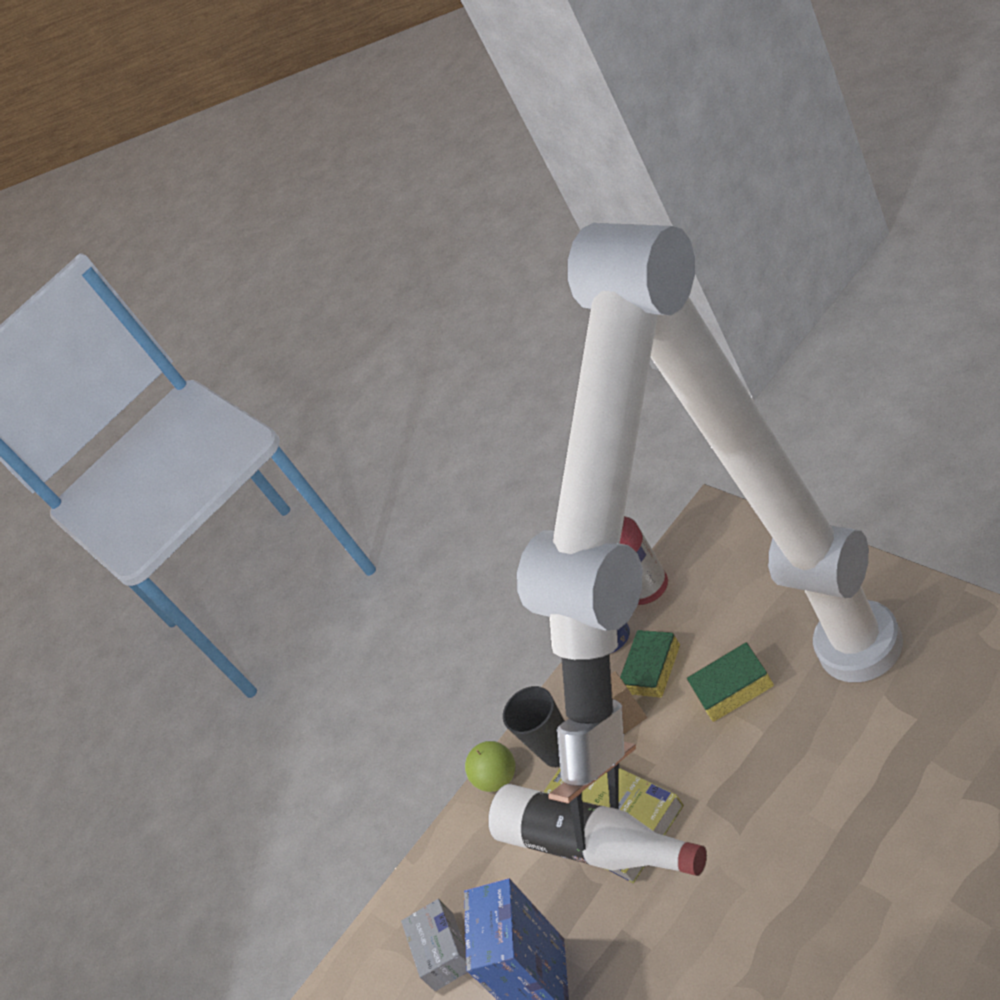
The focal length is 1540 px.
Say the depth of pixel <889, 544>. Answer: 2.92 m
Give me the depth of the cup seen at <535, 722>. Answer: 2.07 m
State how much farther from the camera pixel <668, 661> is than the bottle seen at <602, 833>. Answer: 0.55 m
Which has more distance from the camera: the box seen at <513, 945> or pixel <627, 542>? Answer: Pixel <627, 542>
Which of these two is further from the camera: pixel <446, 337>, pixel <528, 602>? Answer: Pixel <446, 337>
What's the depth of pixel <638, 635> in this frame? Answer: 2.11 m
